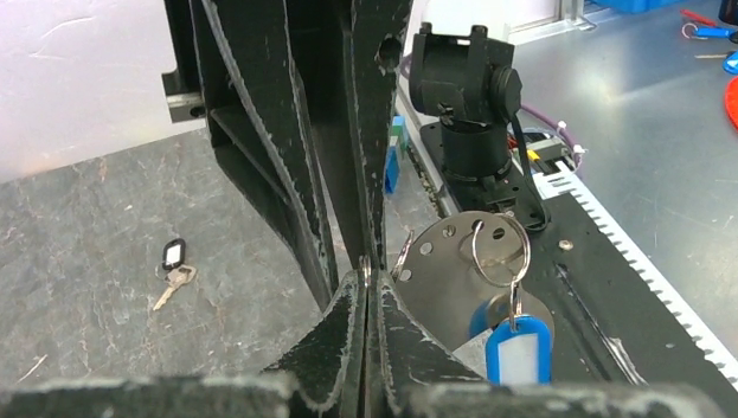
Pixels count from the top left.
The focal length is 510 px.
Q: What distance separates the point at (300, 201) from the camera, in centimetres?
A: ~14.7 centimetres.
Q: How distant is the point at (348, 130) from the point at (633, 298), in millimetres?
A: ~310 millimetres.
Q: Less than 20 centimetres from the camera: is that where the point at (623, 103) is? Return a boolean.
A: False
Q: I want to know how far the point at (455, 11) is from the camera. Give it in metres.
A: ~0.403 metres.
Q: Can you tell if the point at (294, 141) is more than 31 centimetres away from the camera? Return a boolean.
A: False
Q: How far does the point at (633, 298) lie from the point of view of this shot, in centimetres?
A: ~37.0 centimetres.
